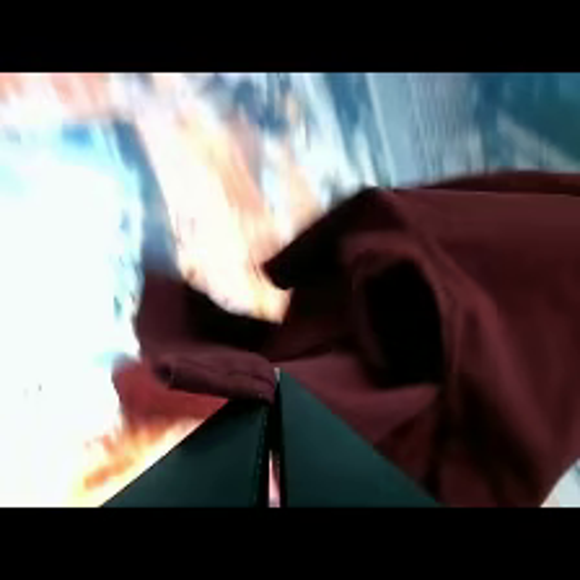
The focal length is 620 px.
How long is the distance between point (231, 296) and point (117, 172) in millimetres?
159

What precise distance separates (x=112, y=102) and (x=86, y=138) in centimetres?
5.3

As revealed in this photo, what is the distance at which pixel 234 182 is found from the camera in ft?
2.099

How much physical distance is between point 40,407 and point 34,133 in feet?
0.837

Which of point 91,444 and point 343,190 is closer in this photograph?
point 91,444

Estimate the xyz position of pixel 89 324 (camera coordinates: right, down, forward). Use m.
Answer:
(-0.155, 0.021, 0.534)

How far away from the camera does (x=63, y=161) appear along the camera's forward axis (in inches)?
22.59

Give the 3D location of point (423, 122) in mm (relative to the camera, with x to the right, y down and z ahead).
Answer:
(192, -223, 782)

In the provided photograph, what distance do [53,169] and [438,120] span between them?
48.5 cm

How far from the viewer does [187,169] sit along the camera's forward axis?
616mm

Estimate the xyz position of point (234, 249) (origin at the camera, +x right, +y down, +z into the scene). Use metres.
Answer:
(-0.036, -0.050, 0.614)

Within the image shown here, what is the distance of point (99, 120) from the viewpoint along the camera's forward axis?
0.605 metres

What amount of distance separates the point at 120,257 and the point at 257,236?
5.59 inches

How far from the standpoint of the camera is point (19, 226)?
1.760 feet

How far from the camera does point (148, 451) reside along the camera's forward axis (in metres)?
0.514

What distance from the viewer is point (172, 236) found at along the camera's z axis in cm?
59.1

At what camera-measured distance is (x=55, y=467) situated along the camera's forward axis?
48.1 cm

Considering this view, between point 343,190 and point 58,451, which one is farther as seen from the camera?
point 343,190

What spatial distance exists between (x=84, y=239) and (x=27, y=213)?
5.3cm

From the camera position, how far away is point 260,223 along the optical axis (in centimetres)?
63.6
